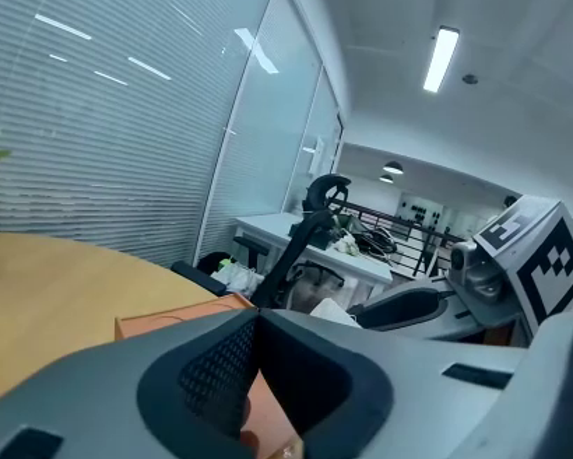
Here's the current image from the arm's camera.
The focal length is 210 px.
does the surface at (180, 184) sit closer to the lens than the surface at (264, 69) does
Yes
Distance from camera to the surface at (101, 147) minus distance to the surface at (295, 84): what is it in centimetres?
-97.7
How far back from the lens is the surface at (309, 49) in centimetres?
148.8
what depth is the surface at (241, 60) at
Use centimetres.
90.3
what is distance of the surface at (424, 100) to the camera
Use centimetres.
320.7
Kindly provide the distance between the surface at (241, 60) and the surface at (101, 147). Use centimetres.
84.7
